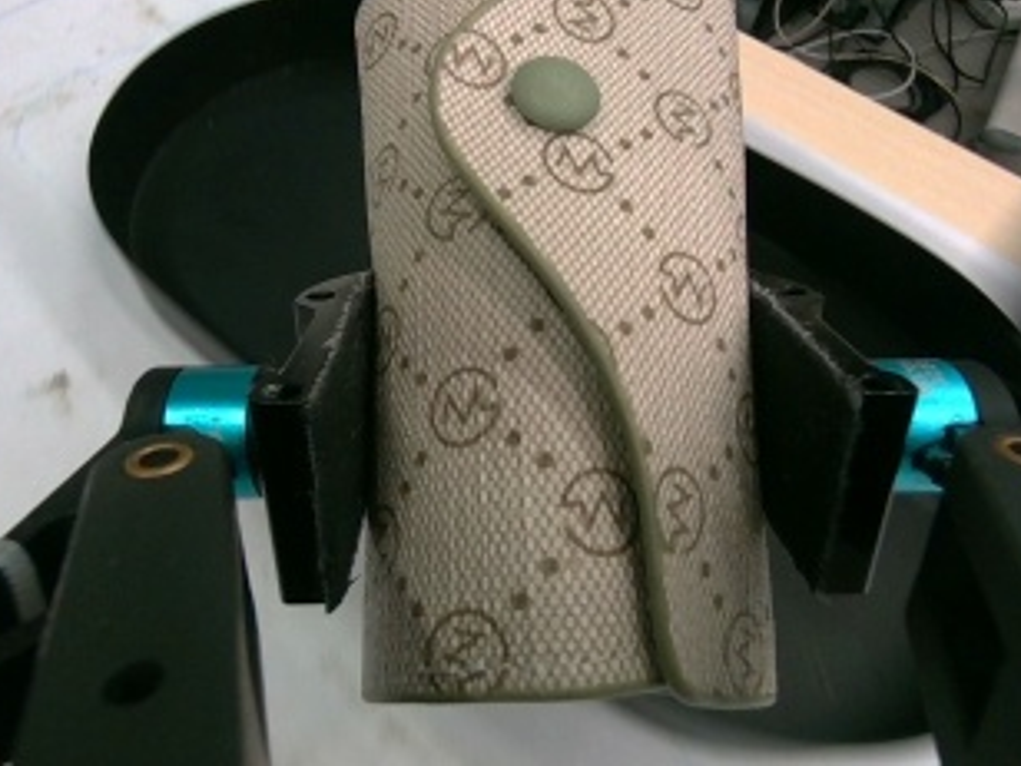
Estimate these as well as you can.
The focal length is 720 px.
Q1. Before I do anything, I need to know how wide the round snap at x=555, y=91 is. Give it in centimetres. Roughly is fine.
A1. 1 centimetre

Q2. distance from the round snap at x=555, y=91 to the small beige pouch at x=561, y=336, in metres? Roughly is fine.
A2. 0.03 metres

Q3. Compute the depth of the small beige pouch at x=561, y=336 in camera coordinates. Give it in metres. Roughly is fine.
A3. 0.09 metres

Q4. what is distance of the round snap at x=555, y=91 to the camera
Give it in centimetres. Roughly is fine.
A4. 9 centimetres

